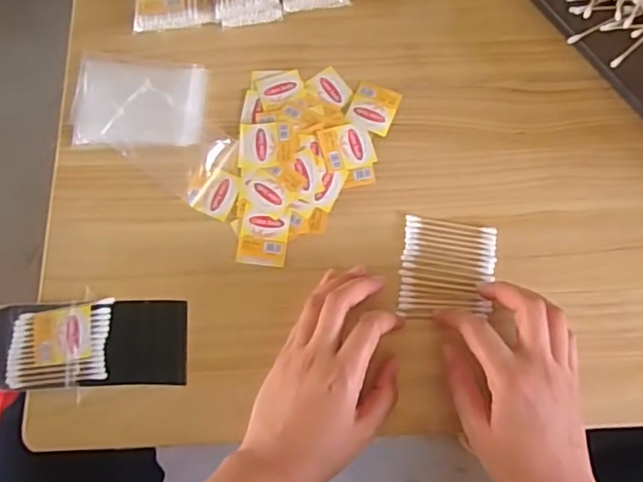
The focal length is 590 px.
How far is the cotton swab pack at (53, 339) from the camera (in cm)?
45.1
